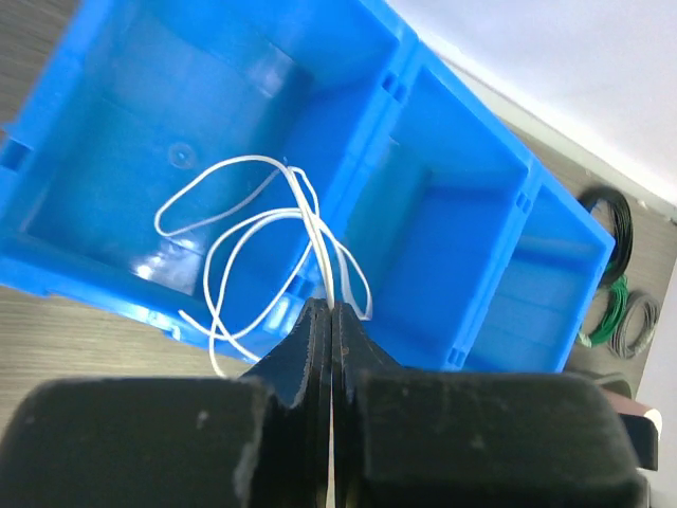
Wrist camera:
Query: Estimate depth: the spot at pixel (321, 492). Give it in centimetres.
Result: Approximately 8.2 centimetres.
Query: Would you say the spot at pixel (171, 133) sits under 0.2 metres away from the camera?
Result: No.
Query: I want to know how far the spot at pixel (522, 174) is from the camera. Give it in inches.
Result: The depth is 13.0 inches.
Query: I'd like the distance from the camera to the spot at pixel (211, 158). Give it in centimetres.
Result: 30.9 centimetres or so.
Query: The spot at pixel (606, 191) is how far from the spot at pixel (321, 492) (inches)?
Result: roughly 24.8 inches
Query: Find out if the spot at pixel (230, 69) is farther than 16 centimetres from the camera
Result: Yes.
